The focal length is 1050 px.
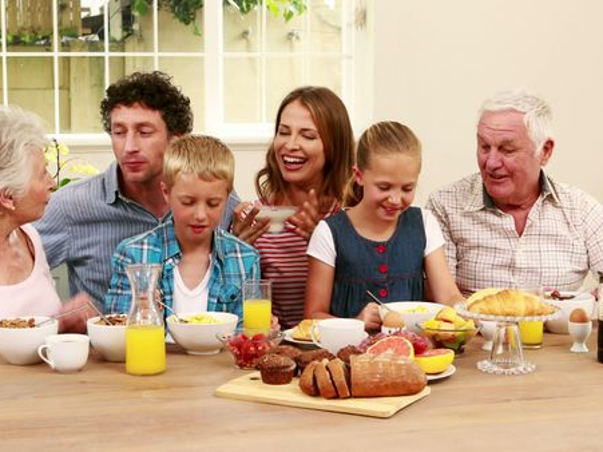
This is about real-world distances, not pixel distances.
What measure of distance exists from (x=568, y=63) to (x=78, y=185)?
8.97ft

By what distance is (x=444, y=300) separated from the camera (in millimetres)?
2671

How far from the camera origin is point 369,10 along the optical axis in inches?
187

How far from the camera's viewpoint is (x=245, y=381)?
1.96 meters

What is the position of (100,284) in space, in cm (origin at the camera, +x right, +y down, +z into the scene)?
(-56, 16, 292)

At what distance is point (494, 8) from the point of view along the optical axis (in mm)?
4773

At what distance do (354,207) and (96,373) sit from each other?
0.95 metres

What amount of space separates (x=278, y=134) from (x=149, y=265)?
3.38ft

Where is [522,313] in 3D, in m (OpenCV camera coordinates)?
(0.43, 0.17, 2.05)

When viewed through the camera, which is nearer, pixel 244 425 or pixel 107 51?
pixel 244 425

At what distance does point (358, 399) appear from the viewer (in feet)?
6.05

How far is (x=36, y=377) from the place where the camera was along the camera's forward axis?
6.60 ft

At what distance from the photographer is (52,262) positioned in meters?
2.91

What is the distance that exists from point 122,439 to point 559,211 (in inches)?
70.3

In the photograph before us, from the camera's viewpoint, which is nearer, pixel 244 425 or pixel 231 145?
pixel 244 425

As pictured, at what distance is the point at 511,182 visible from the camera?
2973 millimetres

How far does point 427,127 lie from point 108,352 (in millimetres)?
2870

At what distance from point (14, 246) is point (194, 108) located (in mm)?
2412

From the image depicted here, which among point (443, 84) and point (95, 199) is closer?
point (95, 199)

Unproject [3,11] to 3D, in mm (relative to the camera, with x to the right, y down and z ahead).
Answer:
(-1324, -954, 4622)

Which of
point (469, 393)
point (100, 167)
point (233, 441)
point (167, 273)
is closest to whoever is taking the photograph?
point (233, 441)

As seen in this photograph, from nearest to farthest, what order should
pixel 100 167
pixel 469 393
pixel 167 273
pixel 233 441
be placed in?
pixel 233 441
pixel 469 393
pixel 167 273
pixel 100 167

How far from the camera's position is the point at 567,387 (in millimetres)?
1993
